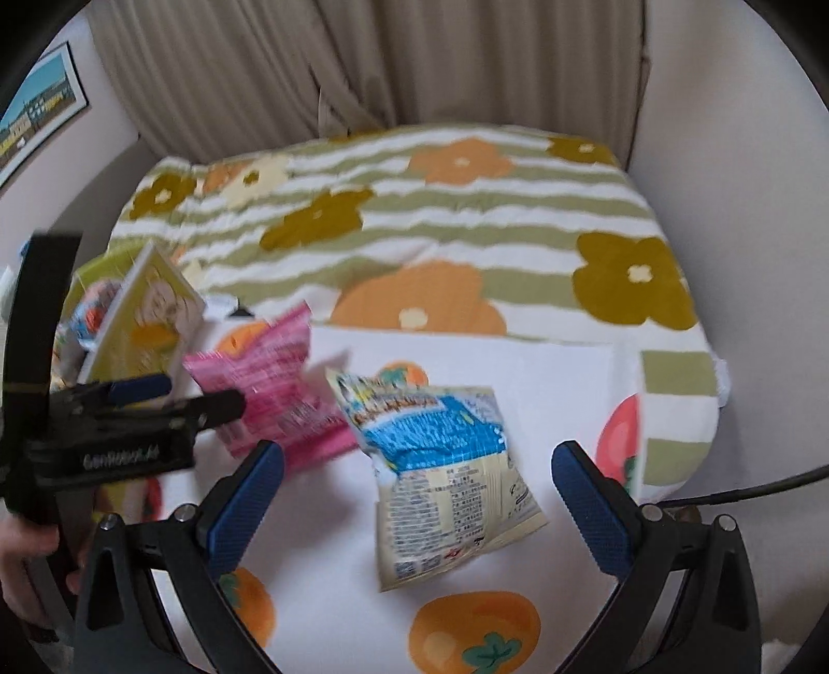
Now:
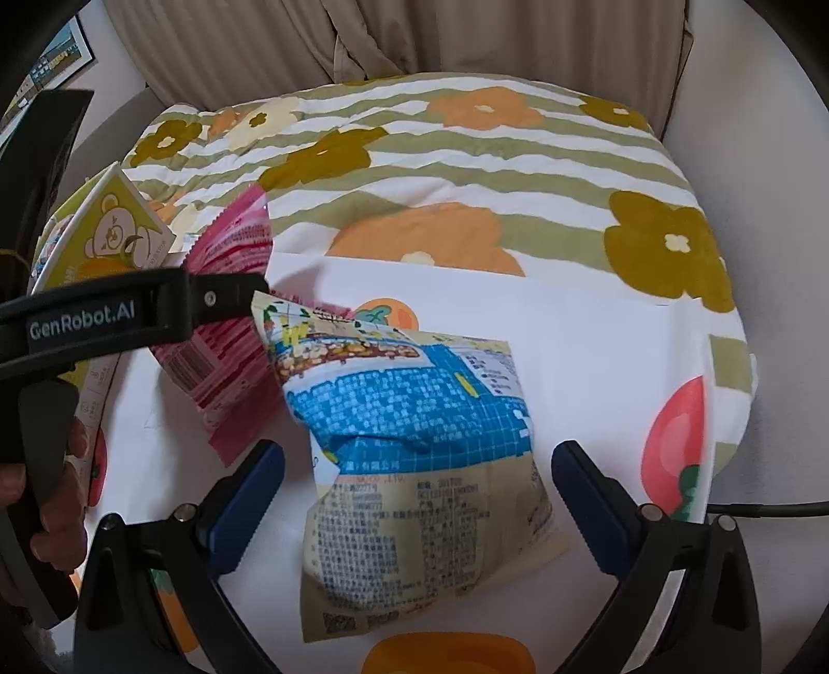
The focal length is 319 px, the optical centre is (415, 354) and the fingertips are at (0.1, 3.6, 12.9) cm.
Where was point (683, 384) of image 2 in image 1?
[622, 401]
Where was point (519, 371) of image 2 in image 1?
[499, 404]
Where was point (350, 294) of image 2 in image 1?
[373, 359]
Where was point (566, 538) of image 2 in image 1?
[545, 514]
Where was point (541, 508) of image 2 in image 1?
[519, 486]
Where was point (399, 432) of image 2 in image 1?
[435, 444]
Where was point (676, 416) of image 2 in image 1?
[619, 423]
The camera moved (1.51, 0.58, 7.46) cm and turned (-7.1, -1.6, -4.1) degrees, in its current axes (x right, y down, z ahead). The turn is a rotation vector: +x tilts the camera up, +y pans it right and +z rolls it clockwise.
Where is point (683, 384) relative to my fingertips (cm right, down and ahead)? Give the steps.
In image 1: (622, 401)
Lens distortion: too large to triangulate
Depth ≈ 12.7 cm
Right of the camera ≈ 14.6 cm
Down from the camera ≈ 1.7 cm
From the fingertips = (right, down, depth) - fingertips = (14.6, 1.7, 12.7) - (0.1, 3.6, 12.9) = (14.5, -1.9, -0.2) cm
Between the fingers? no
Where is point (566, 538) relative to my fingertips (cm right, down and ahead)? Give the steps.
In image 1: (545, 514)
Lens distortion: large, but it mostly cancels out here
Corrected for the turn = (545, 514) rotated by (7.1, 1.6, 4.1) degrees = (538, 477)
Disparity in y = 477 - 538 = -61 px
Pixels from centre = 477 - 354 = 123 px
Depth = (focal length * move down - pixels from centre * move ahead) / disparity = (319 * 0.58 - 123 * 7.46) / (-61) = (185.02 - 917.58) / (-61) = -732.56 / (-61) = 12.0 cm
Right of the camera ≈ 7.2 cm
Down from the camera ≈ 8.7 cm
From the fingertips = (right, down, depth) - fingertips = (7.2, 8.7, 12.0) - (0.1, 3.6, 12.9) = (7.1, 5.1, -0.9) cm
Between the fingers? no
